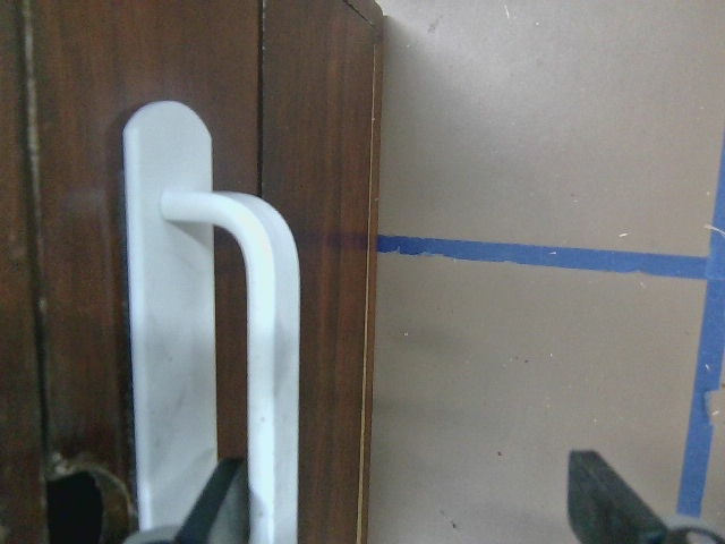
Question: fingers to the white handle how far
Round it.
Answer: 0.11 m

